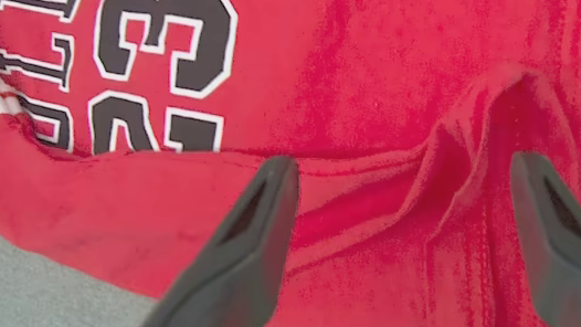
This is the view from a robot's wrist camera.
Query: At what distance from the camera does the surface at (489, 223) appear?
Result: Around 5.8 inches
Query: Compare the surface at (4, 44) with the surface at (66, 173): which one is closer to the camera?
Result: The surface at (66, 173)
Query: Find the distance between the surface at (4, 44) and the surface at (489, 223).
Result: Around 10.3 inches
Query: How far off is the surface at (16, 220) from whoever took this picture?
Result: Around 11.0 inches
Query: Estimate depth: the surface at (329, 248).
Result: Around 6.7 inches
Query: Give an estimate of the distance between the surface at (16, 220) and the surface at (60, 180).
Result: Around 1.7 inches
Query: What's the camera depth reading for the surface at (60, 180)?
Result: Around 10.0 inches
